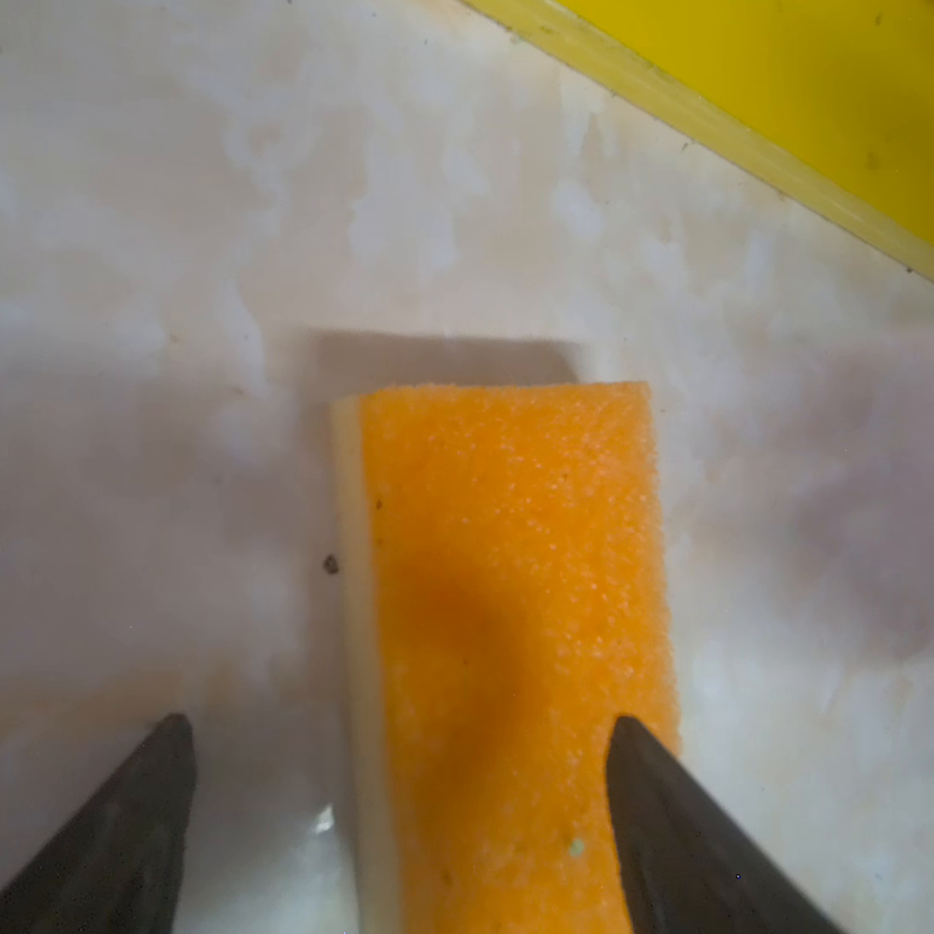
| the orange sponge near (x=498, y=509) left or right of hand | right |
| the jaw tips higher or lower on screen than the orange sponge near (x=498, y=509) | lower |
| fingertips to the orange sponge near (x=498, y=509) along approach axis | 27 mm |
